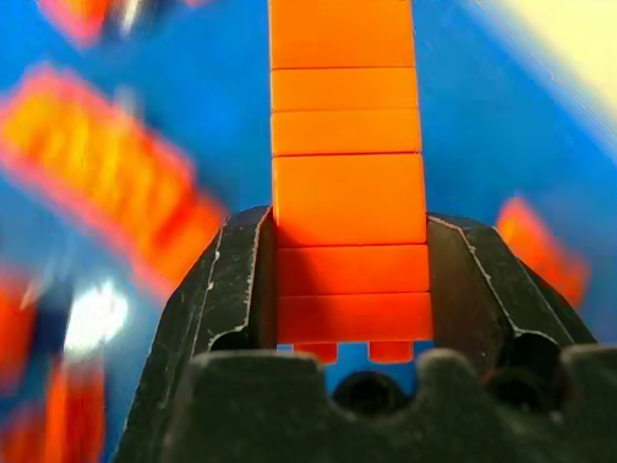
- pixel (298,66) z-depth: 4.1 inches
- viewer distance to pixel (293,58): 4.1 inches
- distance from camera to pixel (4,315): 6.2 inches
- camera depth of pixel (514,178): 7.3 inches
- farther object (pixel (80,16) | pixel (295,260)): Pixel (80,16)
